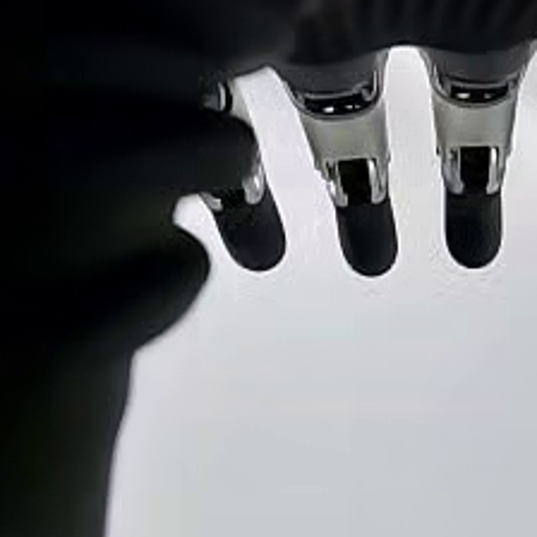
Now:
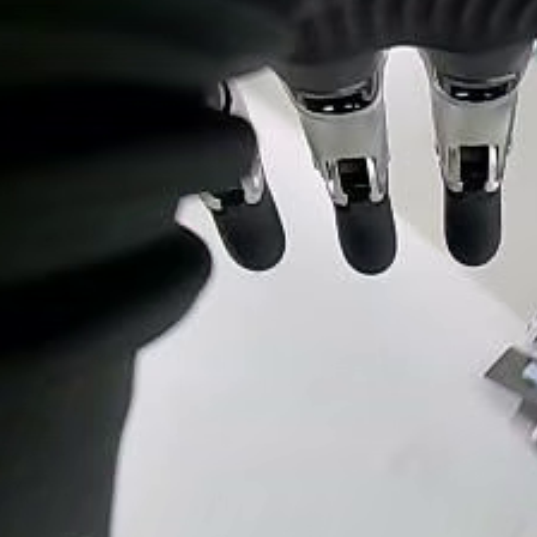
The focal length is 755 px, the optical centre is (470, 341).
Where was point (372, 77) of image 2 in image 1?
on the gripper
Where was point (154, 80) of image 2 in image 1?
on the gripper
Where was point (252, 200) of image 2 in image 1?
on the gripper
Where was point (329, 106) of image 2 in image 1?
on the gripper
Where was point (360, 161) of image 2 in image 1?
on the gripper
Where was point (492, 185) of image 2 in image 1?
on the gripper
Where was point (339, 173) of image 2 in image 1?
on the gripper
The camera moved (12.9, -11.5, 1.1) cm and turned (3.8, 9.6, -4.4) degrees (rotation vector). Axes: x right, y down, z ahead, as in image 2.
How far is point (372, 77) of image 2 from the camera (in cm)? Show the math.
Match in image 1: it moves with the camera, so can't triangulate
Depth ≈ 13.1 cm
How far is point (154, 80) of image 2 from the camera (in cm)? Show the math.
Match in image 1: it moves with the camera, so can't triangulate
Depth ≈ 5.0 cm
